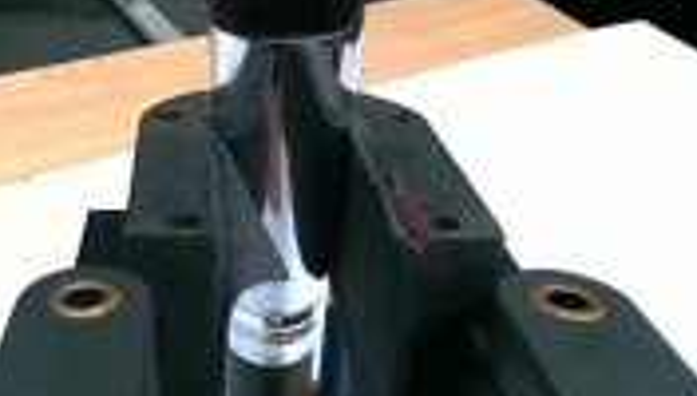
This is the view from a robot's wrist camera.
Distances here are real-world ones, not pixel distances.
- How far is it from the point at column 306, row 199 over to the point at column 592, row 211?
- I'd say 12 in.
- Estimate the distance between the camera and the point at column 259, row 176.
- It's about 4 in away.
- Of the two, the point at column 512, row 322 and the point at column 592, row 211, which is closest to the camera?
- The nearer one is the point at column 512, row 322.
